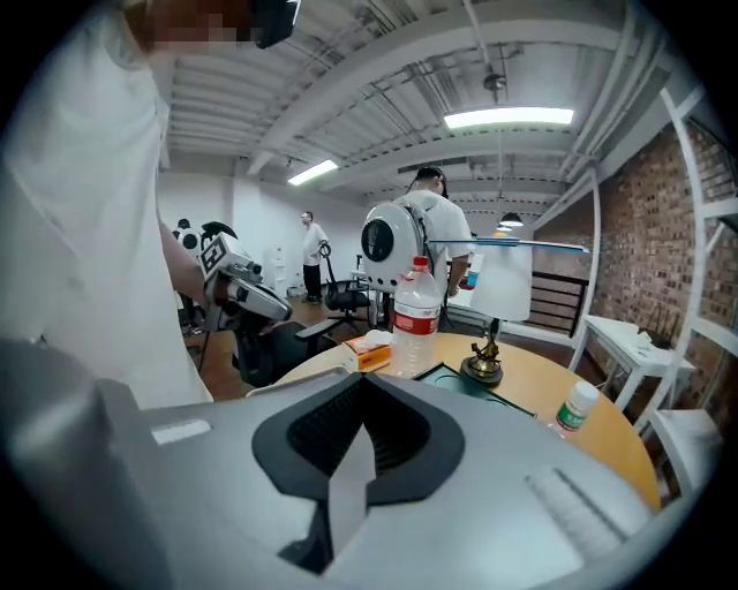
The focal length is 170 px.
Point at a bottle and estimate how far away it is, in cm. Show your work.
Position in the image: (415, 305)
Endpoints: (395, 315), (438, 318)
Span in pixels = √((438 - 395)² + (318 - 315)²) = 43 px
Physical span ≈ 9.0 cm
Depth = focal length · physical span / span in pixels = 170 · 9.0 / 43 = 35.6 cm
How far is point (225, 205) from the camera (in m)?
2.37
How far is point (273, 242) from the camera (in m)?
3.33
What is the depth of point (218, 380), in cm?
115.0
